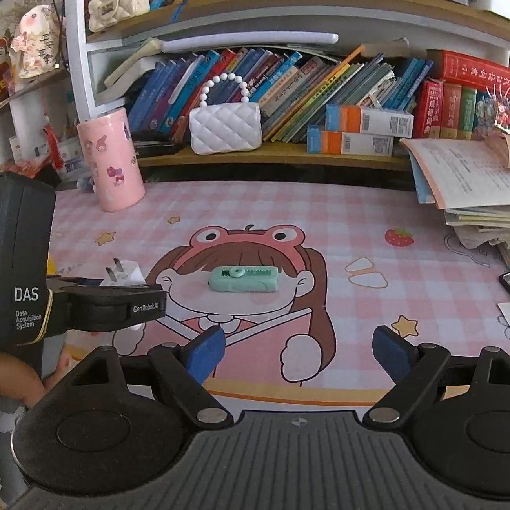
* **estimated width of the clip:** 2.5 cm.
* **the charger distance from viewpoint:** 22.2 cm.
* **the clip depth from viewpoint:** 27.3 cm.
